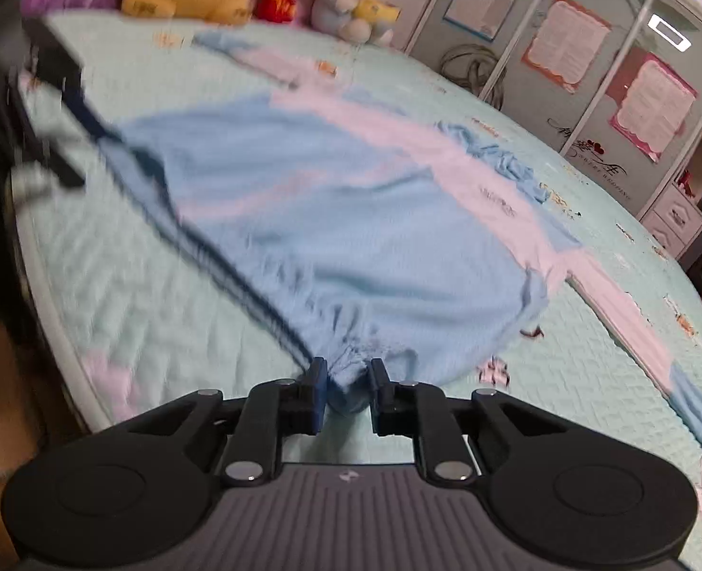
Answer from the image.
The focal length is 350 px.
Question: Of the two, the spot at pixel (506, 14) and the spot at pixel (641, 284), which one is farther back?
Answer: It would be the spot at pixel (506, 14).

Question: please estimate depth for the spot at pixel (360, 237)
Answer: The depth is 25.0 cm.

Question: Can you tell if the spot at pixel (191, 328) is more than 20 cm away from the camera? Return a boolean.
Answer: False

